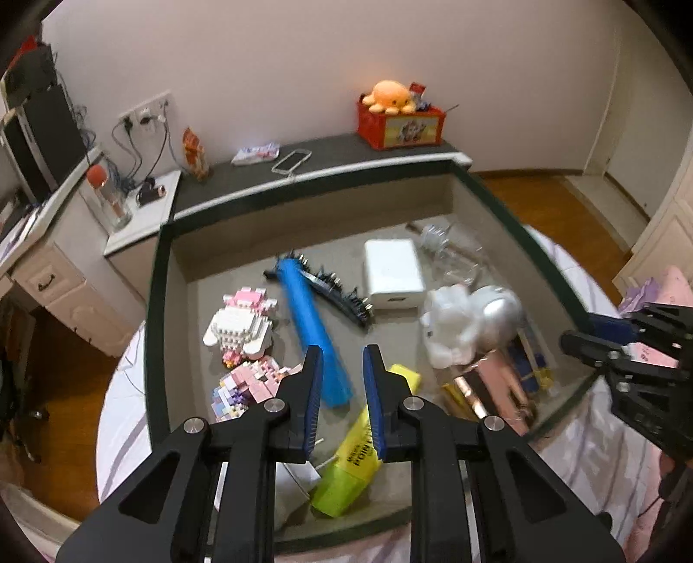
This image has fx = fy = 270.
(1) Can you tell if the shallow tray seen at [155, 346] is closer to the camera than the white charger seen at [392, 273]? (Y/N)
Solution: Y
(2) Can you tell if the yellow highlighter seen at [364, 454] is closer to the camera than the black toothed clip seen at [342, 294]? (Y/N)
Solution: Y
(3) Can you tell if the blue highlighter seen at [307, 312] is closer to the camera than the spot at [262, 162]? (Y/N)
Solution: Y
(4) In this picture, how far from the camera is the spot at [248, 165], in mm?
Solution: Depth: 926 mm.
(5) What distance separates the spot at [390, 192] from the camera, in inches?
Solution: It's about 9.3 in away.
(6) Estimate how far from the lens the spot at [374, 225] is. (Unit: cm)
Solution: Roughly 24.6 cm.
